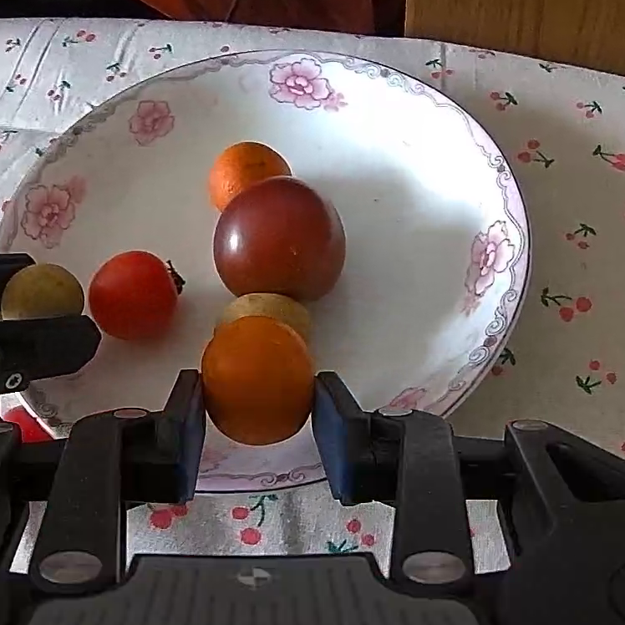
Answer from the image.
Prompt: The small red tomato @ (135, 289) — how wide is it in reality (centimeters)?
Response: 2.9 cm

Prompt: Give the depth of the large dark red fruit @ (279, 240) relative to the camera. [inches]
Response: 7.1 in

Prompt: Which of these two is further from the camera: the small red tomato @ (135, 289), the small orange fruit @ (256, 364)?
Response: the small red tomato

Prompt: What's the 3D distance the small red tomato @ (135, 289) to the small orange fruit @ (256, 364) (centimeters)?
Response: 6.6 cm

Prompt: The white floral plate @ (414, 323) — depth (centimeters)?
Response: 19.2 cm

